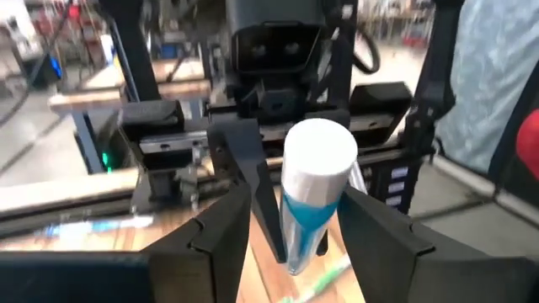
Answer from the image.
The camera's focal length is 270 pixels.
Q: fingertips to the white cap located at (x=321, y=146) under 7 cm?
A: yes
